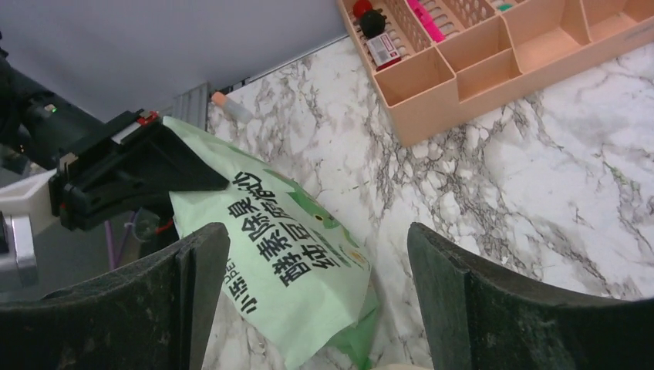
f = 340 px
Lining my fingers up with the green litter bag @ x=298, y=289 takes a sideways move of 0.016 m to the left.
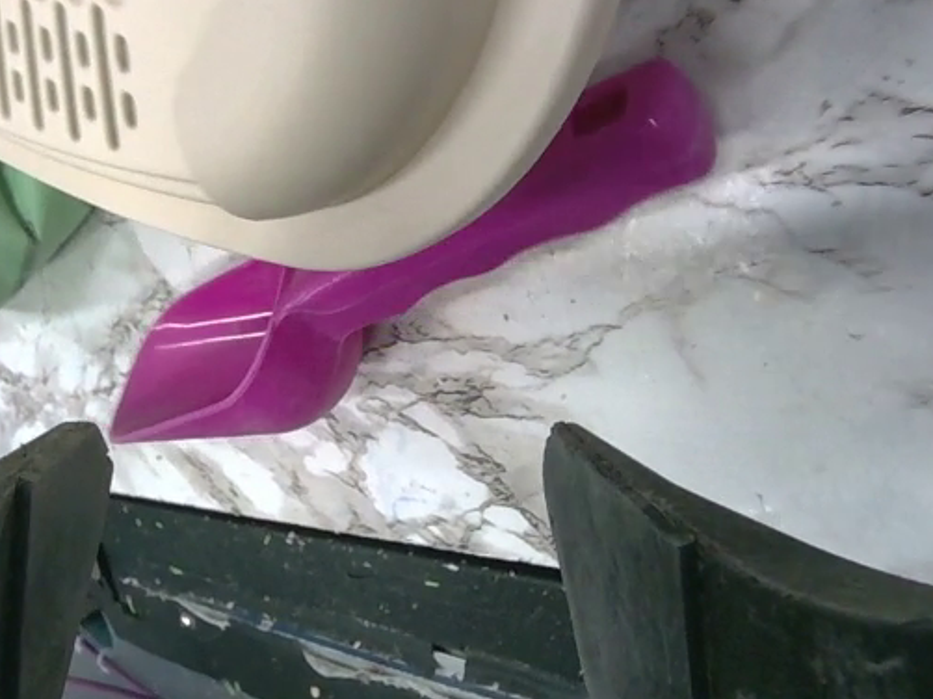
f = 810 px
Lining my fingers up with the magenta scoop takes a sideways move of 0.040 m to the left.
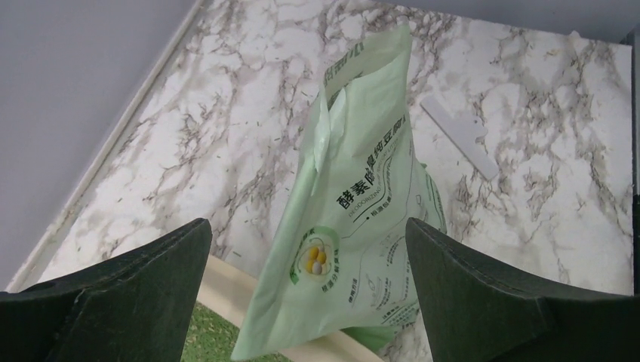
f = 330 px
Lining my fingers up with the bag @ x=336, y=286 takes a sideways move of 0.017 m to the right.
